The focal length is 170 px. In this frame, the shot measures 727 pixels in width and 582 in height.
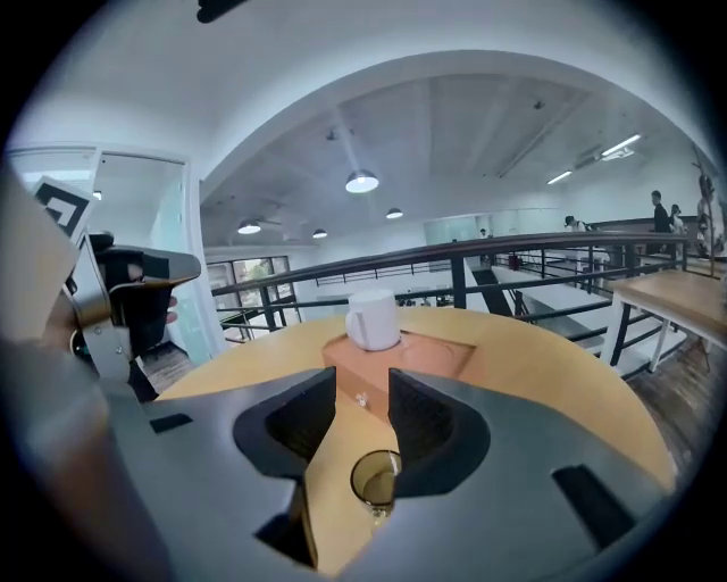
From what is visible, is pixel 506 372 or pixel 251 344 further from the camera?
pixel 251 344

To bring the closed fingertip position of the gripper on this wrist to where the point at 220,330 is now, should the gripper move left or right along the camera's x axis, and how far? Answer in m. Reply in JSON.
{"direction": "left", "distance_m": 1.359}

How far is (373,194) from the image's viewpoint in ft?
17.115

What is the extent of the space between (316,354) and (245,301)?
18.635 ft

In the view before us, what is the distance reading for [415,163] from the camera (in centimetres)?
379.9

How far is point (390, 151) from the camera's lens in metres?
3.245

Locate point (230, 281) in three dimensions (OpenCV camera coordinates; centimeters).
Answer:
(-408.8, -18.9, 446.4)

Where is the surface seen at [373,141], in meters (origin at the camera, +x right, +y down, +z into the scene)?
(0.183, -2.922, 2.823)

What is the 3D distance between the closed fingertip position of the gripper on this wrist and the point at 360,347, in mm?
190

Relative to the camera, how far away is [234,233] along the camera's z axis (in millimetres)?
3797

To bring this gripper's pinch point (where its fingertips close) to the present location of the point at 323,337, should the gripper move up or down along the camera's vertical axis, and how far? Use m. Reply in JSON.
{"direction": "down", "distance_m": 0.109}

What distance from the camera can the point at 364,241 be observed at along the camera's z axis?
6.292 m

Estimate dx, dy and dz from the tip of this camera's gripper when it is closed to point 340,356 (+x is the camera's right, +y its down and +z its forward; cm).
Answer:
(-3.3, 6.3, 16.8)

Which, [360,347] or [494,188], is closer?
[360,347]

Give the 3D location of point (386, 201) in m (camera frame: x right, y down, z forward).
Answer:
(0.771, -2.908, 5.437)

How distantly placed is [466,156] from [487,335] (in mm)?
5256

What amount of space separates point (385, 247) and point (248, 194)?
4.557 meters

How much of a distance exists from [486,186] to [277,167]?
5.928 meters

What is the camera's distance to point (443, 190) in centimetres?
481.5

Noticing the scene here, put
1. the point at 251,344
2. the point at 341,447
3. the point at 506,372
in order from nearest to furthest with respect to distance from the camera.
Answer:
the point at 341,447, the point at 506,372, the point at 251,344

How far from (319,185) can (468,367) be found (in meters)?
5.075

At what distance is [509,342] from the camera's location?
12.05 inches

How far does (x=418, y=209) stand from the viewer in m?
5.445

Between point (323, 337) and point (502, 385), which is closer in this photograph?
point (502, 385)

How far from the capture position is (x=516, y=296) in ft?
11.535

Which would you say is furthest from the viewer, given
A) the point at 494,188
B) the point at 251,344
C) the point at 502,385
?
the point at 494,188

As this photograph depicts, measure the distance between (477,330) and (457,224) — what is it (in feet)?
20.577
